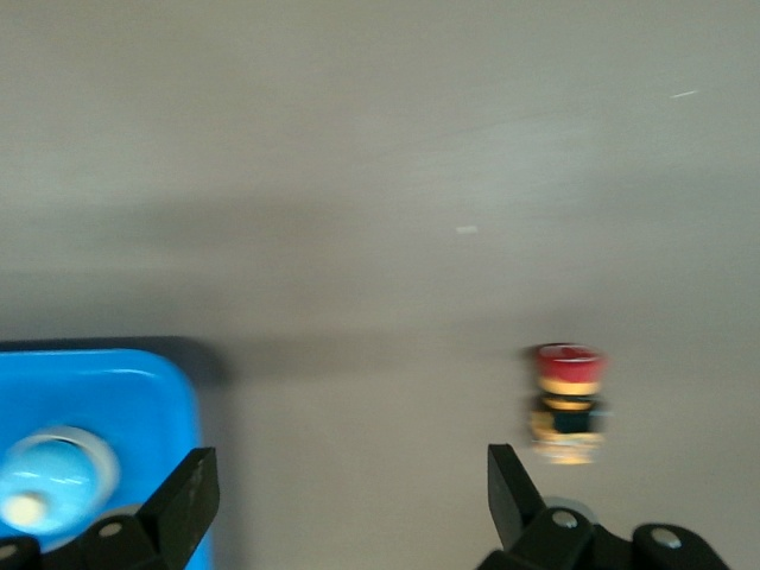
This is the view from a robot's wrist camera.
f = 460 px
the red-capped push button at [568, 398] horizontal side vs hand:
right
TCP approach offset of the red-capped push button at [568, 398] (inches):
5.4
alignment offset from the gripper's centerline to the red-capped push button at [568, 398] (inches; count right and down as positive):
[5.3, 1.2]
